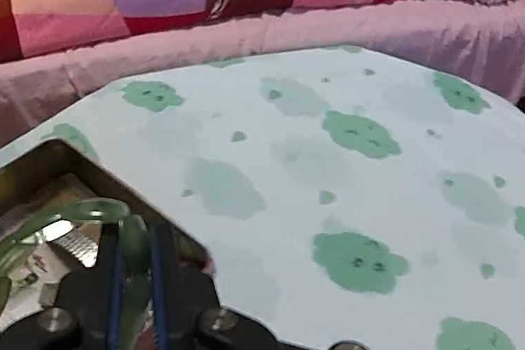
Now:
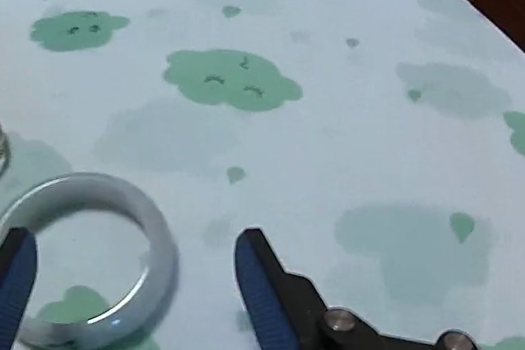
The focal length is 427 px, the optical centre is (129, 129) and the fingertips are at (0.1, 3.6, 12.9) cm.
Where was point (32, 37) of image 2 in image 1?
[315, 259]
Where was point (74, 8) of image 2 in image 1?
[354, 228]
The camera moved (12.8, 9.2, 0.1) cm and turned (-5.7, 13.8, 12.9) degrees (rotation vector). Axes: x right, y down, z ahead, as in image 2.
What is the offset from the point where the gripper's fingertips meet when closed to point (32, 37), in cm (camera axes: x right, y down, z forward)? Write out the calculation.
Same point in image 1: (315, 259)
Lens distortion: too large to triangulate
Depth by eye ~ 26.2 cm
Right of the camera ~ -6.2 cm
Down from the camera ~ -5.8 cm
From the fingertips = (right, down, depth) - fingertips = (-6.2, -5.8, 26.2) - (0.1, 3.6, 12.9) = (-6.3, -9.4, 13.3) cm
Between the fingers? no
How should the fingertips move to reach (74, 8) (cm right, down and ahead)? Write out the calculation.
Same point in image 1: (354, 228)
Lens distortion: too large to triangulate
Depth by eye ~ 27.5 cm
Right of the camera ~ -3.6 cm
Down from the camera ~ -8.0 cm
From the fingertips = (right, down, depth) - fingertips = (-3.6, -8.0, 27.5) - (0.1, 3.6, 12.9) = (-3.7, -11.6, 14.6) cm
Between the fingers? no
